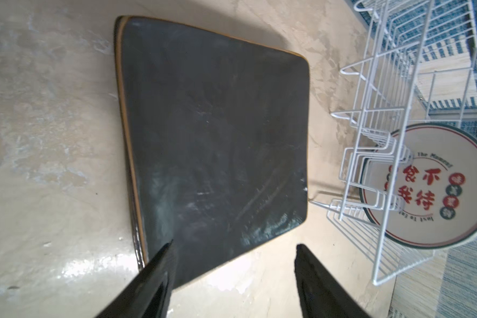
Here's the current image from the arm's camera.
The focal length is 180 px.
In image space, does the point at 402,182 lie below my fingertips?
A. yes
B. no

B

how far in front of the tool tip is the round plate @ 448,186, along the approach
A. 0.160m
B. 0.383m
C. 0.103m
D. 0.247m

A

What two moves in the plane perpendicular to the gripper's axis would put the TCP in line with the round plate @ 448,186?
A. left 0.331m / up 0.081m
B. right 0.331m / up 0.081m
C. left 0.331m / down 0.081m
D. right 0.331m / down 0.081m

D

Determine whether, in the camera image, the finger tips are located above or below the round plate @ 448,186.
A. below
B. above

A

